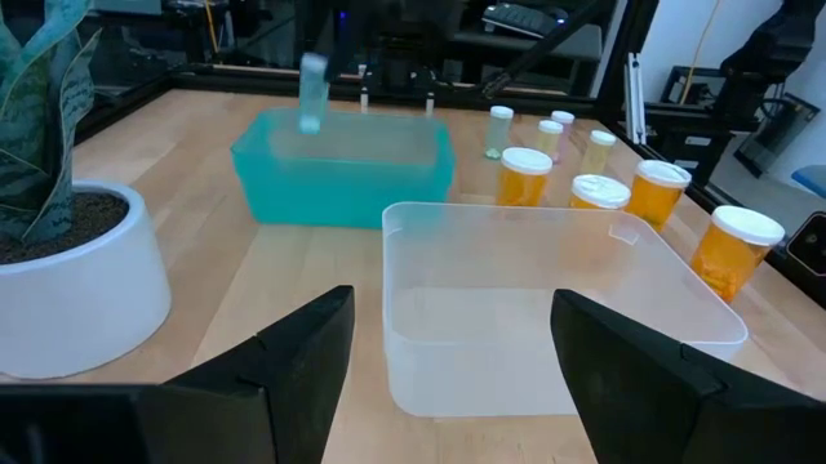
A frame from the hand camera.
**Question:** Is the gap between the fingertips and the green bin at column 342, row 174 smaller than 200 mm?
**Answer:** No.

